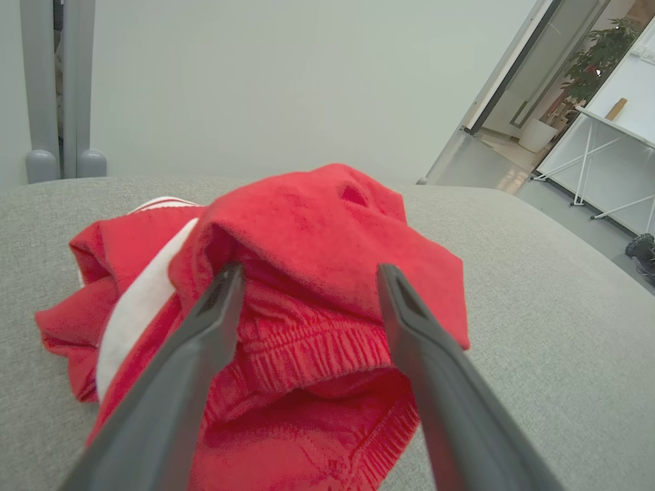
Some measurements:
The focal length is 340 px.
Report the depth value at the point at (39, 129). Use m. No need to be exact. 0.44 metres
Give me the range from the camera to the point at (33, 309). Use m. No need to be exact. 0.18 metres
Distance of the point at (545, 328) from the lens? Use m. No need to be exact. 0.38 metres
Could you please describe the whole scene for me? A crumpled red garment with a white stripe and ribbed edging lies on a speckled grey surface, with two dark gripper fingers reaching towards it. A pale panel stands behind it. In the background on the right, there is a leafy plant in a white pot and a white structure with thin legs.
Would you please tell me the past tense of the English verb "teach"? Taught
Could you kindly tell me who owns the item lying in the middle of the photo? Sorry, the photo can't show that.
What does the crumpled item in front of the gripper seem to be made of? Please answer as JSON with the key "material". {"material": "fabric"}
